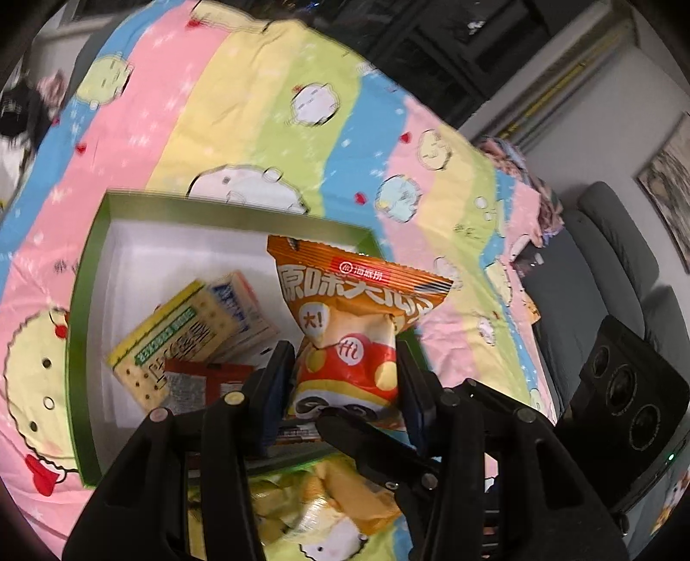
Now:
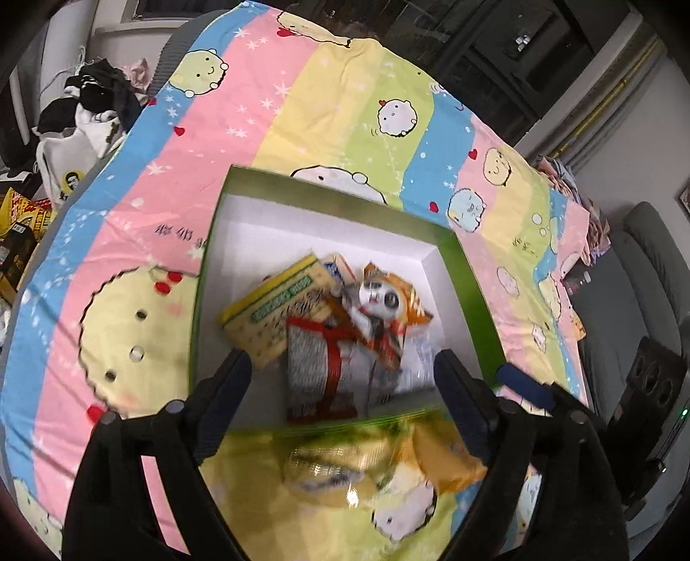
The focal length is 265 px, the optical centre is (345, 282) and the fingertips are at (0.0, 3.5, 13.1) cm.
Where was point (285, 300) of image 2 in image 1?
[168, 338]
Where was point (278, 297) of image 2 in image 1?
[160, 335]
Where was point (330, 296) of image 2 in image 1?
[217, 328]
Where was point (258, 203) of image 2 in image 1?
[146, 225]
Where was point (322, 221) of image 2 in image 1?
[220, 236]
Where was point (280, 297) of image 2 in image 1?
[162, 335]
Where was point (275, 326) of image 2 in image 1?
[159, 367]
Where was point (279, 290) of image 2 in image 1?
[161, 326]
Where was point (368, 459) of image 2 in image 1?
[270, 505]
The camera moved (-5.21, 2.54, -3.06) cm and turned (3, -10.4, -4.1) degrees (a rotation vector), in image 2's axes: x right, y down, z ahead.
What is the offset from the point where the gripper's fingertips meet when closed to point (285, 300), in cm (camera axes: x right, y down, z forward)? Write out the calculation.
Same point in image 1: (168, 338)
Lens distortion: too large to triangulate
Estimated depth ≈ 20.3 cm
Right of the camera ≈ -4.7 cm
Down from the camera ≈ 1.5 cm
From the fingertips = (right, down, depth) - fingertips = (-4.7, 1.5, 20.3) - (0.0, 3.5, 13.1) = (-4.7, -2.0, 7.2) cm
Is that point where the fingertips would close? no
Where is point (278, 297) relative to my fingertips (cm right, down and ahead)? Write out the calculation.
Same point in image 1: (160, 335)
Lens distortion: too large to triangulate
Estimated depth ≈ 20.2 cm
Right of the camera ≈ -5.3 cm
Down from the camera ≈ 1.2 cm
From the fingertips = (right, down, depth) - fingertips = (-5.3, 1.2, 20.2) - (0.0, 3.5, 13.1) = (-5.3, -2.3, 7.1) cm
Is that point where the fingertips would close? no
